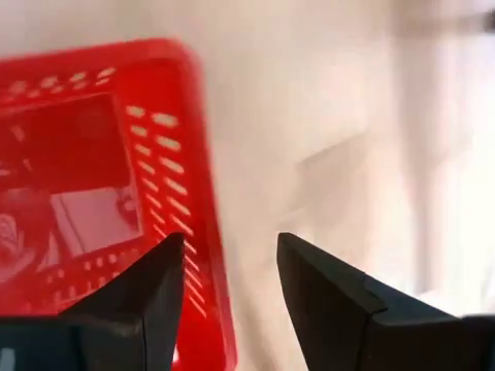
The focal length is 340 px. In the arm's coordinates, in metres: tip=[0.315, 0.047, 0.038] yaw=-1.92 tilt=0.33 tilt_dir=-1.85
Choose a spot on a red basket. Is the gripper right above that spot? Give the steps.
Red basket: pixel (28, 142)
Going straight down, the gripper lands at: (195, 195)
Error right in the image ≈ -0.064 m
Error up in the image ≈ 0.029 m
Image right, in the arm's axes = (cos(yaw), sin(yaw)) = (cos(-1.92), sin(-1.92)) = (-0.342, -0.940)
Image up, in the arm's axes = (-sin(yaw), cos(yaw)) = (0.940, -0.342)
Move = error right × image right + error up × image up = -0.064 × (-0.342, -0.940) + 0.029 × (0.940, -0.342) = (0.049, 0.050) m
Target = tip + move = (0.315, 0.047) + (0.049, 0.050) = (0.364, 0.097) m
Length of the move = √(0.049² + 0.050²) = 0.070 m
Lined up (within 0.02 m)? 0.070 ≥ 0.02, so no
